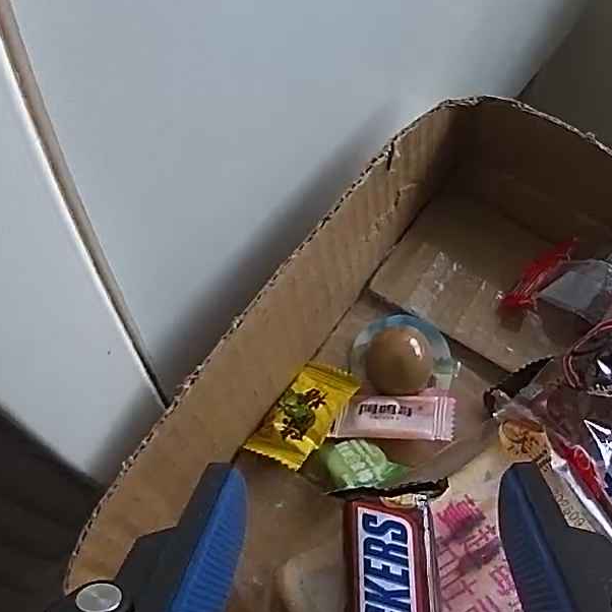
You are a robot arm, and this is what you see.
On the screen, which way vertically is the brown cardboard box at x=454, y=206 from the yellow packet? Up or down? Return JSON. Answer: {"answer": "up"}
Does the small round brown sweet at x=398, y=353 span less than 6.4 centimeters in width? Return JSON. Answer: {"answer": true}
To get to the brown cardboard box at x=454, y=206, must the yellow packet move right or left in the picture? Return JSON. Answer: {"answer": "right"}
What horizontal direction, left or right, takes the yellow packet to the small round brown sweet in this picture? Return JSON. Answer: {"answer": "right"}
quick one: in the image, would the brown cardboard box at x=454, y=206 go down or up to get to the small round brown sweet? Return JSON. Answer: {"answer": "down"}
